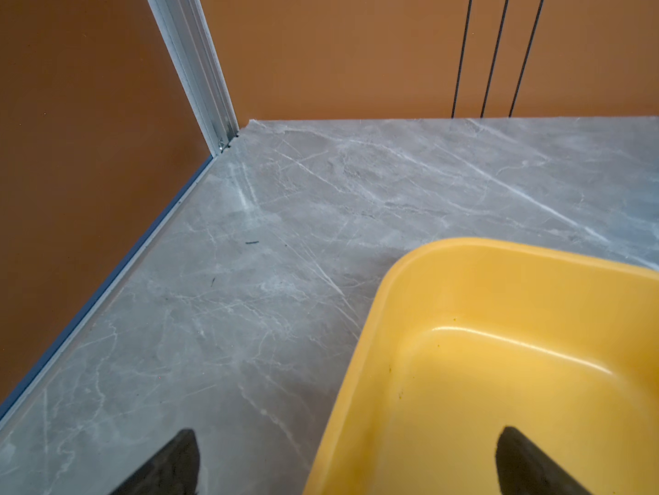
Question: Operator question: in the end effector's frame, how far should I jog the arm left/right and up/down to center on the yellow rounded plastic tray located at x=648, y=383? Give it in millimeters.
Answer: Right: 160 mm, down: 35 mm.

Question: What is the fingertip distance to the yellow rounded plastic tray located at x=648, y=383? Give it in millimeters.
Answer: 173 mm.

